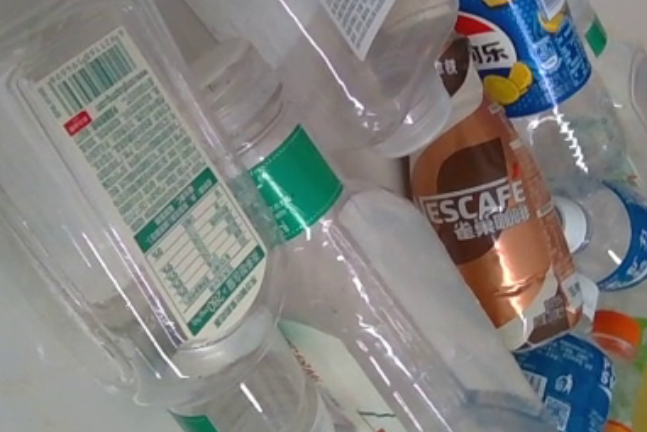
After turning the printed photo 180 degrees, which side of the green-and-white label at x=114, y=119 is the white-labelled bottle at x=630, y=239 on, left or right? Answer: left
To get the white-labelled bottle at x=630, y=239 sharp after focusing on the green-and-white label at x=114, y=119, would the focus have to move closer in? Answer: no
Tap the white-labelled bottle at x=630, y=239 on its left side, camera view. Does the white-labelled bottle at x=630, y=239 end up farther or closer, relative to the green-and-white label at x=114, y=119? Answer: farther
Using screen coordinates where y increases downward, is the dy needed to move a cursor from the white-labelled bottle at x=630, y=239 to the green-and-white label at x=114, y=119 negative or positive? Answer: negative
